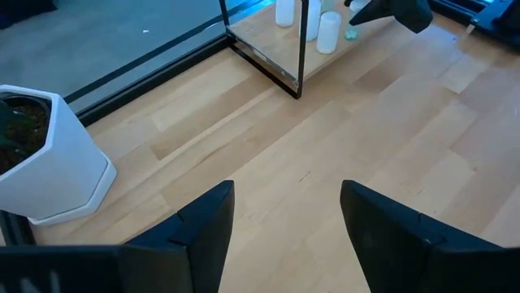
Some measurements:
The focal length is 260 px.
**Question:** How far left or right should I steer the arm to line up with the white plant pot near <54, 187>?
[1] 25.5 centimeters to the right [2] 25.5 centimeters to the left
**Answer:** [2] 25.5 centimeters to the left

**Question:** Forward distance along the tool axis, fingertips to the white plant pot near <54, 187>?
[1] 3.9 centimeters [2] 17.4 centimeters [3] 6.4 centimeters [4] 10.6 centimeters
**Answer:** [2] 17.4 centimeters

